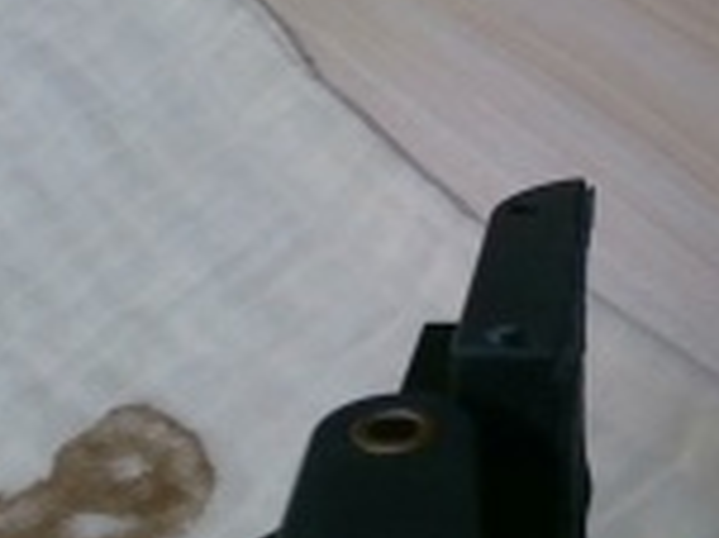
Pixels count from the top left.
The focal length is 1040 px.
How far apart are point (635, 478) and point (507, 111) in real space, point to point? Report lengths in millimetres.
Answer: My estimate is 67 millimetres.
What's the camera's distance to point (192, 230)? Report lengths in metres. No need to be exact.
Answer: Roughly 0.18 metres.
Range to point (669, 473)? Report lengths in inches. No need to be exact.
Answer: Depth: 6 inches.
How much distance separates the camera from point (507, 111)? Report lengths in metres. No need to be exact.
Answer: Looks like 0.18 metres.
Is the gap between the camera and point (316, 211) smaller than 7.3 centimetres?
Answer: no
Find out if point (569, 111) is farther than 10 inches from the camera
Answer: no
